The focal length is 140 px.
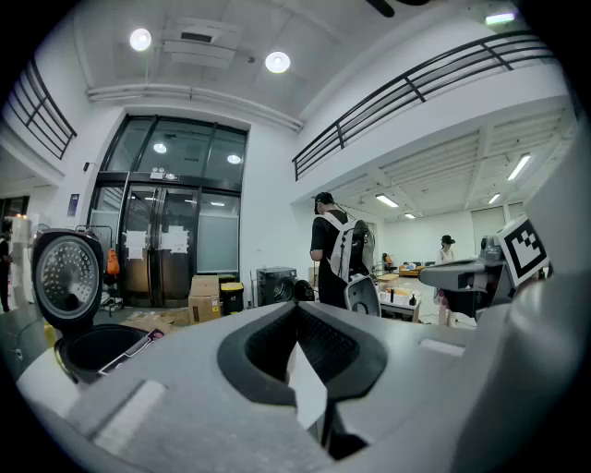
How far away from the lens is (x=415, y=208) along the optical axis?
4.321 m

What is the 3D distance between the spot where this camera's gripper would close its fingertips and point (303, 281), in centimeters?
214.6

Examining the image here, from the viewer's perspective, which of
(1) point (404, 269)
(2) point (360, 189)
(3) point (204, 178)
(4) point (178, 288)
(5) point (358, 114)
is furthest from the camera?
(1) point (404, 269)

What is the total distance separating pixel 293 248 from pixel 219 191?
218.6 centimetres

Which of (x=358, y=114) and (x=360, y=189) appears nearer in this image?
(x=358, y=114)

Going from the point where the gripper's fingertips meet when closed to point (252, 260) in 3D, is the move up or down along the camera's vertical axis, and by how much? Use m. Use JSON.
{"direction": "down", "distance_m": 0.475}

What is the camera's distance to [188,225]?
247.1cm

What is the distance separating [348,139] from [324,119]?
4.095 feet

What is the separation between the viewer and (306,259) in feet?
11.592

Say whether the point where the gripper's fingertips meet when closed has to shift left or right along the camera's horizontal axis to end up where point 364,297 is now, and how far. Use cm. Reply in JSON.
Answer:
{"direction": "right", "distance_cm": 58.0}

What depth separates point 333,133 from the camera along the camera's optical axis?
7.981ft

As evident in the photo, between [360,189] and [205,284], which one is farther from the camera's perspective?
[360,189]

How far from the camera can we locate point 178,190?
2389 mm

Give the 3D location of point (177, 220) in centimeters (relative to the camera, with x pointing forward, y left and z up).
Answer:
(236.0, 237.3, 30.2)

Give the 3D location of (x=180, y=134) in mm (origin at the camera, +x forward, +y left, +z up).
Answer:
(2441, 2836, 2523)

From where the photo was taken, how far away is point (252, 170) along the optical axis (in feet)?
9.994

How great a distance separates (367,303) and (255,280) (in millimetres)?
2011

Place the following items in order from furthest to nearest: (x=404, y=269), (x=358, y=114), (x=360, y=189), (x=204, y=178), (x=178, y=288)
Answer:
(x=404, y=269) > (x=360, y=189) > (x=204, y=178) > (x=178, y=288) > (x=358, y=114)

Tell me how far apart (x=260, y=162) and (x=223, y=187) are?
1109 millimetres

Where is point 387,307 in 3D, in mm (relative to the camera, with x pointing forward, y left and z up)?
(1437, -1166, -902)

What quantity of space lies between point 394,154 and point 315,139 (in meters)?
2.008

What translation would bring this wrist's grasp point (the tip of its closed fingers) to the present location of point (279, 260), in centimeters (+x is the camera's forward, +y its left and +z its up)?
(304.4, 34.5, -54.3)

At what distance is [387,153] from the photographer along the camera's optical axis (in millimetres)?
1480

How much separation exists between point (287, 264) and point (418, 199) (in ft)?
15.020

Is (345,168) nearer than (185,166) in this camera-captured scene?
Yes

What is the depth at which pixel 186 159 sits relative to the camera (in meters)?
2.537

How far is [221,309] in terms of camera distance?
86.50 inches
